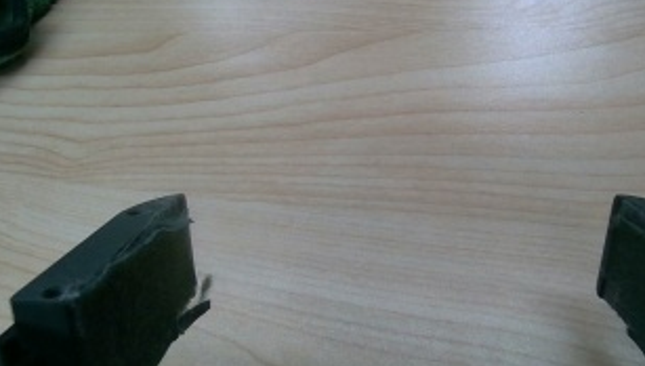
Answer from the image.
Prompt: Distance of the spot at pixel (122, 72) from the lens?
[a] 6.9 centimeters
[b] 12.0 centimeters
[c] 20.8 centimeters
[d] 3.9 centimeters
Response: [c]

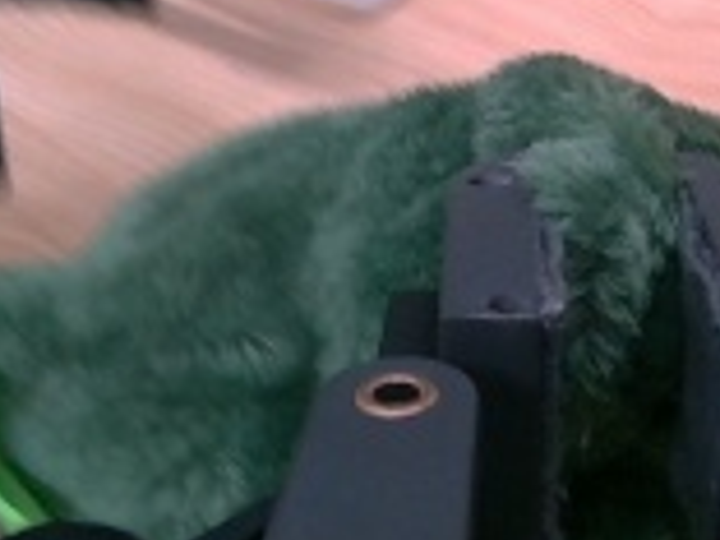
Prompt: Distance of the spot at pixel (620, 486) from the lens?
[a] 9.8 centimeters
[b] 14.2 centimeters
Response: [a]

